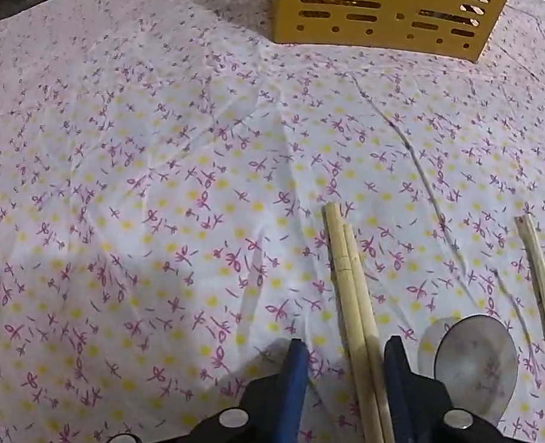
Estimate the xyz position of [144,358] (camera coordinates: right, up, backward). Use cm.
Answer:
(-4.8, -4.7, -12.2)

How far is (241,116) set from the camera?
181mm

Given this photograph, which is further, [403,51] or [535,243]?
[403,51]

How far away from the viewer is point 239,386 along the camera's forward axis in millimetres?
118

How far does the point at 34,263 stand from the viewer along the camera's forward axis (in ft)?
0.452

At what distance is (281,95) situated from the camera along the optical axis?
0.190 meters

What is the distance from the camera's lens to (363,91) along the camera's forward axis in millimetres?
196

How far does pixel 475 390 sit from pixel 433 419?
0.054 metres

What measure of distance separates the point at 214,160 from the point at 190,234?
39 millimetres

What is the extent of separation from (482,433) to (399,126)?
0.513ft

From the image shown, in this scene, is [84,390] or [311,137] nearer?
[84,390]

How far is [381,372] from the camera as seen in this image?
0.119m

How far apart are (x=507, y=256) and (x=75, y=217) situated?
19.6 centimetres

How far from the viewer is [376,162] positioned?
167 millimetres

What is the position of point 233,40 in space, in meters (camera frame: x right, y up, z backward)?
(-0.029, 0.117, -0.219)

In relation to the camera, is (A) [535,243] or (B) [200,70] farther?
(B) [200,70]

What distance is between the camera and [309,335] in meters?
0.127
